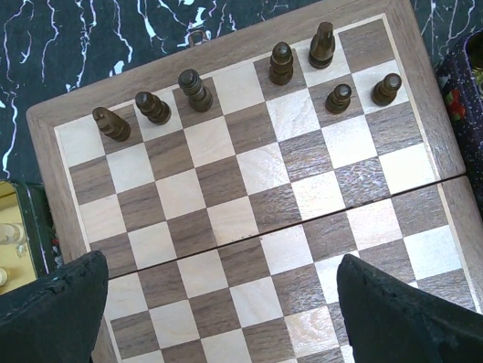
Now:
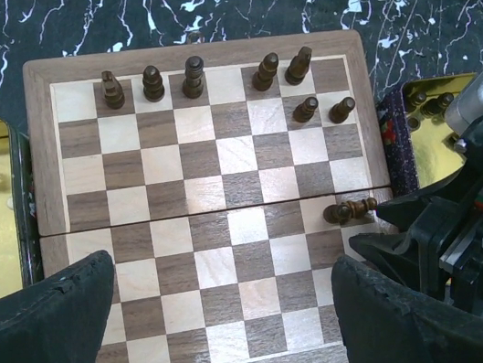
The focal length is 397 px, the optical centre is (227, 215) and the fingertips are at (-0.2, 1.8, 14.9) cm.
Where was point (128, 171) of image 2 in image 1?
[146, 208]
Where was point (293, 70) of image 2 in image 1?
[315, 53]
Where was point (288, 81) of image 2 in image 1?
[314, 66]
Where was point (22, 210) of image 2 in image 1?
[43, 267]
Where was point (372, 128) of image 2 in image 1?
[432, 103]
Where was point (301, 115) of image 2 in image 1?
[334, 107]
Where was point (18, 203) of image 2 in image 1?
[37, 260]
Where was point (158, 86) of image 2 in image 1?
[157, 110]
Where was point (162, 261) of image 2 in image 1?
[196, 302]
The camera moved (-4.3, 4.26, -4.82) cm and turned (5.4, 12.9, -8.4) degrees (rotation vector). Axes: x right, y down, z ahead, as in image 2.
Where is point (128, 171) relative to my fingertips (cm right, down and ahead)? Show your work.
Same point in image 1: (146, 208)
Lens distortion: small
Without the rotation = (146, 208) rotated by (-5.4, -12.9, 8.4) degrees = (46, 227)
Parallax in x = 46 - 128 = -82 px
Pixels from centre = 46 - 227 = -181 px
Depth = (focal length * move right - pixels from centre * move ahead) / parallax = (397 * (-4.3) - (-181) * (-4.82)) / (-82) = (-1707.1 - 872.42) / (-82) = -2579.52 / (-82) = 31.5 cm
Right of the camera = (x - centre x) * depth / focal length = (128 - 227) * 31.5 / 397 = -7.9 cm
Down from the camera = (y - centre y) * depth / focal length = (171 - 215) * 31.5 / 397 = -3.5 cm
From the fingertips = (right, down, depth) - fingertips = (-7.9, -3.5, 31.5) - (-0.2, 1.8, 14.9) = (-7.7, -5.3, 16.6) cm
If I closed now, would that point be between the fingertips? no
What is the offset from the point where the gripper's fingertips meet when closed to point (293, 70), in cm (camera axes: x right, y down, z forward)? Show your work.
Same point in image 1: (315, 53)
Lens distortion: small
Without the rotation = (315, 53) rotated by (-5.4, -12.9, 8.4) degrees = (242, 106)
Parallax in x = 242 - 293 = -51 px
Pixels from centre = 242 - 227 = 15 px
Depth = (focal length * move right - pixels from centre * move ahead) / parallax = (397 * (-4.3) - 15 * (-4.82)) / (-51) = (-1707.1 - (-72.3)) / (-51) = -1634.8 / (-51) = 32.1 cm
Right of the camera = (x - centre x) * depth / focal length = (293 - 227) * 32.1 / 397 = 5.3 cm
Down from the camera = (y - centre y) * depth / focal length = (70 - 215) * 32.1 / 397 = -11.7 cm
From the fingertips = (right, down, depth) - fingertips = (5.3, -11.7, 32.1) - (-0.2, 1.8, 14.9) = (5.5, -13.5, 17.2) cm
If I closed now, would that point be between the fingertips? no
